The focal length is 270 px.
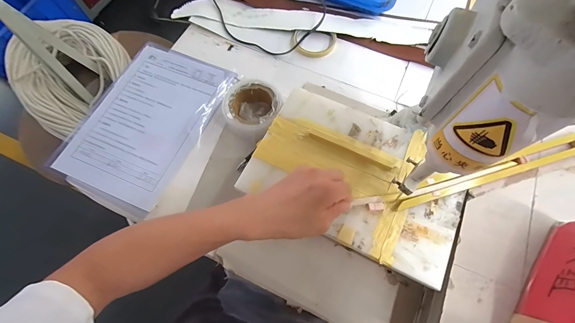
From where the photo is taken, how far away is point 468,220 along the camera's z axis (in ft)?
1.173

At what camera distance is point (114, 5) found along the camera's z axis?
4.565 feet

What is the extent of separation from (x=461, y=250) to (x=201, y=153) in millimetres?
417

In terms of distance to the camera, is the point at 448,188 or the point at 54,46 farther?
the point at 54,46

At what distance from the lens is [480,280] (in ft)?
1.087

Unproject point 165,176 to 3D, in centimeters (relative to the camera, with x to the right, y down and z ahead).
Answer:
(-21.0, 2.6, 45.6)

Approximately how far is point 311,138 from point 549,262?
1.081 feet

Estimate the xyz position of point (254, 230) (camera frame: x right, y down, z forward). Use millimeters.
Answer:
(-36, 77, 295)

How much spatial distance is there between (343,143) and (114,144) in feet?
1.315

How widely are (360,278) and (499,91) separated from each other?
318mm

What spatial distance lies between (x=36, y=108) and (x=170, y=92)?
527mm

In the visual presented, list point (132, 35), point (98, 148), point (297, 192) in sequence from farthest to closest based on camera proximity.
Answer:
point (132, 35)
point (98, 148)
point (297, 192)

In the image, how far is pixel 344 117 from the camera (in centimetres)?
42.0

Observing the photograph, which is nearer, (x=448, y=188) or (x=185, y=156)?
(x=448, y=188)

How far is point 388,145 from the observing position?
403mm

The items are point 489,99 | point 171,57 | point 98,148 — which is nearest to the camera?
point 489,99

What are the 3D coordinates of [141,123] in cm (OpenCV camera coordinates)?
(-26.6, -6.9, 48.5)

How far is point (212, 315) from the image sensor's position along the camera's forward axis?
0.520m

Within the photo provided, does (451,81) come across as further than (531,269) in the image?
No

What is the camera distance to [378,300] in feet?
1.257

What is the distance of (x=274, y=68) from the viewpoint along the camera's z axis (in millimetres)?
528

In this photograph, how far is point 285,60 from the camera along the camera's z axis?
541 millimetres

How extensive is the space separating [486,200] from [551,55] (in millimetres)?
297
